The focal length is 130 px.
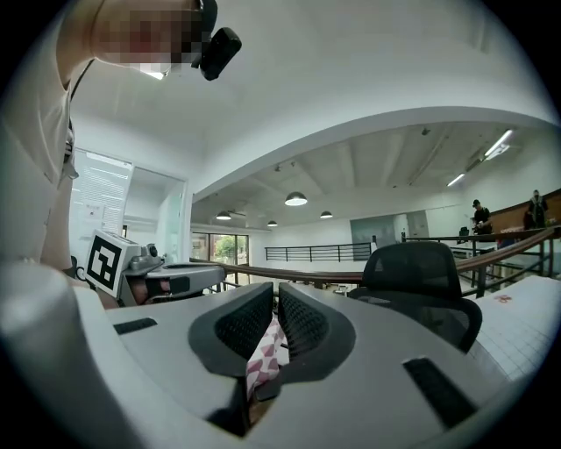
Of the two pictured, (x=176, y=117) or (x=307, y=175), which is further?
(x=307, y=175)

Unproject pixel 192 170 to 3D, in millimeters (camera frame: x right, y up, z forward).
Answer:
(-1544, 899, 2083)

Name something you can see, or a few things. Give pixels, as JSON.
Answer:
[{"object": "checkered cloth", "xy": [263, 359]}]

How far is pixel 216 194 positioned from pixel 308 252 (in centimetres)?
509.3

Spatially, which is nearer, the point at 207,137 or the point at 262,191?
the point at 207,137

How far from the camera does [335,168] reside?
4023mm

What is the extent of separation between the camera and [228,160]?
1.680m

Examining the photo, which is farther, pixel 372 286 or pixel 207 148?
pixel 207 148

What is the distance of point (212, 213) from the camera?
16.815 ft

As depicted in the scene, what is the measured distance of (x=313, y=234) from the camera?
261.18 inches

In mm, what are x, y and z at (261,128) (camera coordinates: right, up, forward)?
(-194, 1095, 1398)

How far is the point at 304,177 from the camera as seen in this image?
4.461 metres

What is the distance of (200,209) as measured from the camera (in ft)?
15.550

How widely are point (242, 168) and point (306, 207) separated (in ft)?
18.069

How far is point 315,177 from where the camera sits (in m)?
4.557

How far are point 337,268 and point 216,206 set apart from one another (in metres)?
6.165

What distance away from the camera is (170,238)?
6.875 ft

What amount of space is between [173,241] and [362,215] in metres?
6.636
